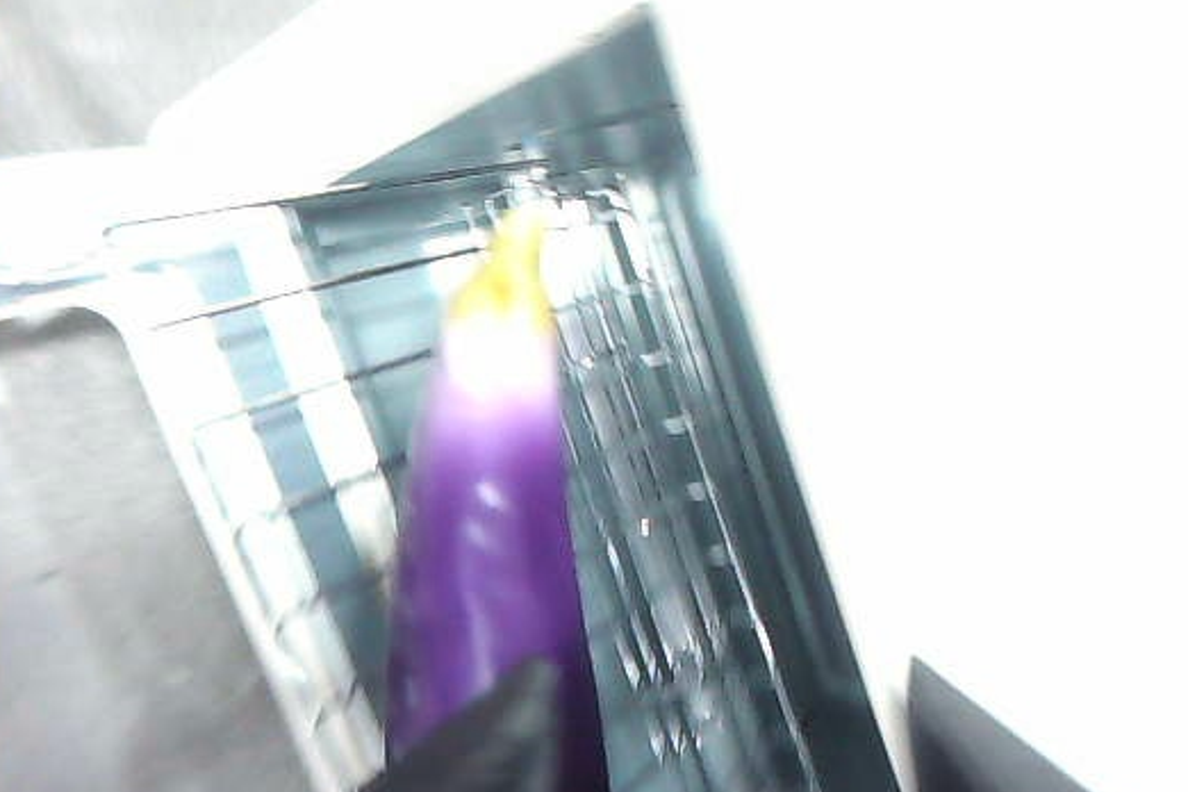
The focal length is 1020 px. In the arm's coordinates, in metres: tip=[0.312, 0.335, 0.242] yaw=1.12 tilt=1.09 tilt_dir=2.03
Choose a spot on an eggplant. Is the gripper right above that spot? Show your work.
Eggplant: pixel (488, 599)
Where the gripper would land: (42, 784)
Error right in the picture ≈ -0.020 m, after correcting for the viewing angle (in raw pixels, the point is right of the landing spot)
Error up in the picture ≈ 0.010 m
Picture right, in the arm's axes = (cos(yaw), sin(yaw)) = (cos(1.12), sin(1.12)) = (0.436, 0.900)
Picture up, in the arm's axes = (-sin(yaw), cos(yaw)) = (-0.900, 0.436)
Move = error right × picture right + error up × picture up = -0.020 × (0.436, 0.900) + 0.010 × (-0.900, 0.436) = (-0.018, -0.014) m
Goal = tip + move = (0.312, 0.335) + (-0.018, -0.014) = (0.294, 0.321) m
Distance to move = √((-0.018)² + (-0.014)²) = 0.023 m
Lined up (within 0.02 m)? 0.023 ≥ 0.02, so no
